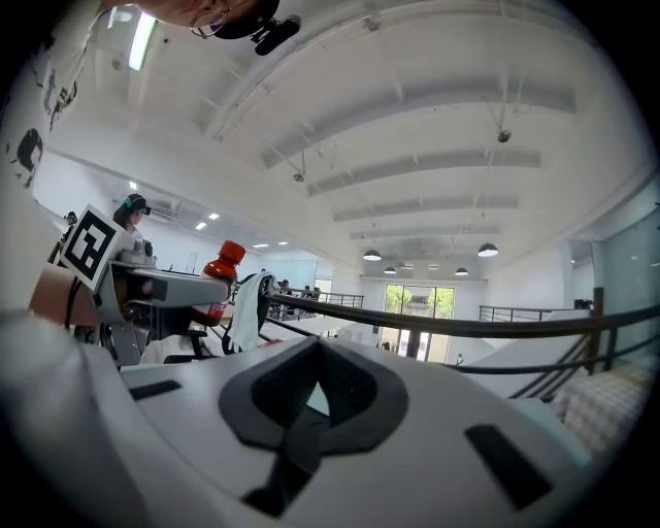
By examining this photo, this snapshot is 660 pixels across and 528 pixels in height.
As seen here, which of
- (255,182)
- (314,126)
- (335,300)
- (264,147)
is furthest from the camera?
(335,300)

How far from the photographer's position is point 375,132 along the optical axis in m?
2.144

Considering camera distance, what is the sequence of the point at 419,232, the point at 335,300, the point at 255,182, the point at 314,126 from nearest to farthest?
the point at 314,126 → the point at 255,182 → the point at 419,232 → the point at 335,300

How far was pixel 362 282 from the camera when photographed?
6.352 m

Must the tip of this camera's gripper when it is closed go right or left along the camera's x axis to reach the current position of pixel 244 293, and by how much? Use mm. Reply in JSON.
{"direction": "left", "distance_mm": 517}

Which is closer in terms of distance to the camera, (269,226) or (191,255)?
(269,226)

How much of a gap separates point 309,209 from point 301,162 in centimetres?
156.2

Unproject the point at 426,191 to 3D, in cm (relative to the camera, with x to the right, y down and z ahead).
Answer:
(249.8, -177.8, 327.2)

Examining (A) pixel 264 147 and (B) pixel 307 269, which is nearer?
(A) pixel 264 147

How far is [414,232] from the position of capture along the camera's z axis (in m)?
4.749

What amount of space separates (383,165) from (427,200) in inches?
68.18

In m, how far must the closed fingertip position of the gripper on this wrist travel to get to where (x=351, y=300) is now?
6.011

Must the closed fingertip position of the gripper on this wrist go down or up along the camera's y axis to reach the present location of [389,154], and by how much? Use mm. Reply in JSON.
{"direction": "up", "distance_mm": 2185}

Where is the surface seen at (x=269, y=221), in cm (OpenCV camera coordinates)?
(-131.2, -99.1, 350.8)

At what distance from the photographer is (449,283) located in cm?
493.3

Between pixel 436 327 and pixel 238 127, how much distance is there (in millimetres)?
3593

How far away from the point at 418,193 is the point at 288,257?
4969 millimetres

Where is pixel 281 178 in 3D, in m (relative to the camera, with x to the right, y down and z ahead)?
(-1.082, -2.061, 3.479)

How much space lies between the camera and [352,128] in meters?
1.940

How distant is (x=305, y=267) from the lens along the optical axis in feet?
19.270

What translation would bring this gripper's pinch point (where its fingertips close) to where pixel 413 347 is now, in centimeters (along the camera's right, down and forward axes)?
(45.2, 37.3, 57.0)

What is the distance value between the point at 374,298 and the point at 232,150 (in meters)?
6.446

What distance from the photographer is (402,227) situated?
4878mm

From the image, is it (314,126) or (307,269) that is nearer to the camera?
(314,126)

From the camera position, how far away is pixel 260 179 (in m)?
3.193

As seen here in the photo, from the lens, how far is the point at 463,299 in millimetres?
4590

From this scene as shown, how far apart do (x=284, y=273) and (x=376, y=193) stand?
435.9 centimetres
